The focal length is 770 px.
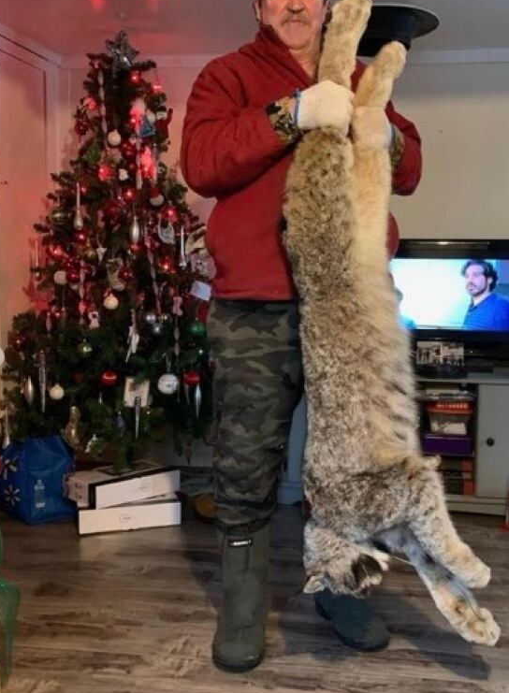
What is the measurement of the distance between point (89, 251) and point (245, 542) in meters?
1.80

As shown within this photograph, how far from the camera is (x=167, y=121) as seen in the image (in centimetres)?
351

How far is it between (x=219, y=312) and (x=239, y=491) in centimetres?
44

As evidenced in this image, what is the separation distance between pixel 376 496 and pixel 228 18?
92.8 inches

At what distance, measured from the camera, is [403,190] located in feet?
6.42

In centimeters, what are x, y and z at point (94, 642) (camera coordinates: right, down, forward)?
(-43, 79, 207)

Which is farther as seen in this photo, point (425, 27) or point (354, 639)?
point (425, 27)

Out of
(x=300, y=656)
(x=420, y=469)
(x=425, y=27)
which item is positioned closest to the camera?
(x=420, y=469)

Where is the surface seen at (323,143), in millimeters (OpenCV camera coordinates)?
(146, -430, 1633)

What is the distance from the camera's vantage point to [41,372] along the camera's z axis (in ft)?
10.7

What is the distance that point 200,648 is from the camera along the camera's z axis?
2.02 meters

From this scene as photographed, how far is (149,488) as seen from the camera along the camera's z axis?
3.13 m

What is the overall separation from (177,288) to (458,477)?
146 centimetres

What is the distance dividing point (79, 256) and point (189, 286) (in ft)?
1.57

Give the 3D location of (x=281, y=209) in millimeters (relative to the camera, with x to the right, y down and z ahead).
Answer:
(61, -314, 1763)

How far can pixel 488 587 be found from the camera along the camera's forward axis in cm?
242

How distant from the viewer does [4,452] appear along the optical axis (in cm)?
324

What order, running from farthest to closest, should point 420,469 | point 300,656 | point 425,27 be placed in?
point 425,27, point 300,656, point 420,469

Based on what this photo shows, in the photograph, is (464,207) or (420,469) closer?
(420,469)

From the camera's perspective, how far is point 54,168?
3948mm

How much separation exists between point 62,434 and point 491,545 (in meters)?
1.81

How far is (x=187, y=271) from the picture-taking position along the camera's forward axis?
3.39 metres

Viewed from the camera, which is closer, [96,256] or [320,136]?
[320,136]
